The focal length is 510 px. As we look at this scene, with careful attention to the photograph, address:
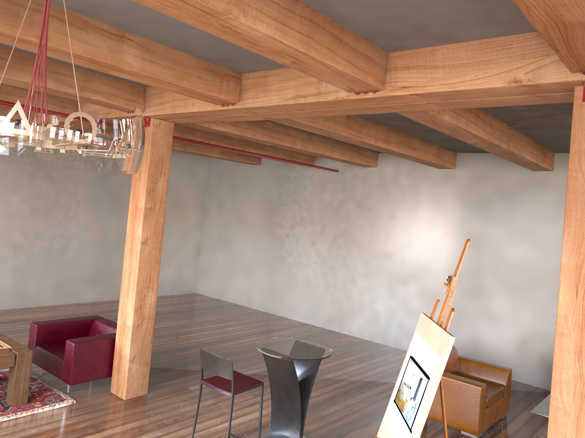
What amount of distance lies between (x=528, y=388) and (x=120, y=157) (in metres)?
7.25

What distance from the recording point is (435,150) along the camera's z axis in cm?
768

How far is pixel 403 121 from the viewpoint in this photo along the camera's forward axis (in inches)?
237

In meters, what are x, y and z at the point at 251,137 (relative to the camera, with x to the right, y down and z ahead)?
(-0.54, -0.78, 6.72)

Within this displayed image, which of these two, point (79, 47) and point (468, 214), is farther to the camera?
point (468, 214)

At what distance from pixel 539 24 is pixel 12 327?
27.3ft

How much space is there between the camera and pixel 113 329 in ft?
20.1

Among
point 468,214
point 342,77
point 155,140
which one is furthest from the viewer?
point 468,214

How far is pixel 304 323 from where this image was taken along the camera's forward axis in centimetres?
995

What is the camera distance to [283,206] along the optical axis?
34.8 ft

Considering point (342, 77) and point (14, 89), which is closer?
point (14, 89)

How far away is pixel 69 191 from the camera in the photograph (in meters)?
9.65

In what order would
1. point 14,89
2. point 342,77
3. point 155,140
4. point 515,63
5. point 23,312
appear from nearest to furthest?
point 14,89 → point 515,63 → point 342,77 → point 155,140 → point 23,312

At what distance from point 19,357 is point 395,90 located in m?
4.42

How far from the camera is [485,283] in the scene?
7.85 m

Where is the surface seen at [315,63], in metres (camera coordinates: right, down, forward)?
(0.14, -0.80, 3.07)

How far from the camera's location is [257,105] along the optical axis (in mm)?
4360

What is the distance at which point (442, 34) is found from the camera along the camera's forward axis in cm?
313

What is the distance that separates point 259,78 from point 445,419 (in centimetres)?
299

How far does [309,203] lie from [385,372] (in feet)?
12.7

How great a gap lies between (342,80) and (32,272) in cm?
801

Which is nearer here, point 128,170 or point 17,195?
point 128,170

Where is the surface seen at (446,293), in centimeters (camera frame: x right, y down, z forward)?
(103, 66, 340)
